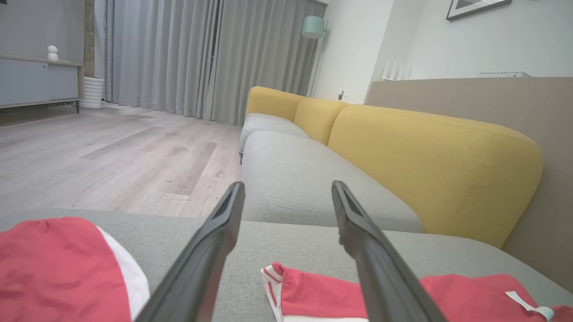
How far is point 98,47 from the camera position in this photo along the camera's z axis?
271.9 centimetres

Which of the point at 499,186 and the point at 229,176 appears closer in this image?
the point at 499,186

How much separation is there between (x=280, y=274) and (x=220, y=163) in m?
1.591

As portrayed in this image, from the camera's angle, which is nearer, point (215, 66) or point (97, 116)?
point (97, 116)

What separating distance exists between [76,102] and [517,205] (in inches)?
132.88

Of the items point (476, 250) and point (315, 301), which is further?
point (476, 250)

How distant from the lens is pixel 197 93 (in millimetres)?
3288

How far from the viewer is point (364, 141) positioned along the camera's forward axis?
1.210m

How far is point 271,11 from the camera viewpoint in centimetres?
313.0

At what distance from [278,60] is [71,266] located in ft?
11.900

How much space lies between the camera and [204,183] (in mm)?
1346

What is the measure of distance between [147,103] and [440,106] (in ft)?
11.869

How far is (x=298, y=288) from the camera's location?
0.767 feet

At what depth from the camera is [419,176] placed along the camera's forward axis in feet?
2.633

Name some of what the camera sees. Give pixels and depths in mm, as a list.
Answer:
- sofa (425, 156): 798 mm
- curtains (179, 58): 3084 mm

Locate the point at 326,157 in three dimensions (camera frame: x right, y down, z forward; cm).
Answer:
(19.8, -6.6, 109.0)

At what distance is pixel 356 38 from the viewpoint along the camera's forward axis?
2.150m

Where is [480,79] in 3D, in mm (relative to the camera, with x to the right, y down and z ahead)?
(871, -413, 944)
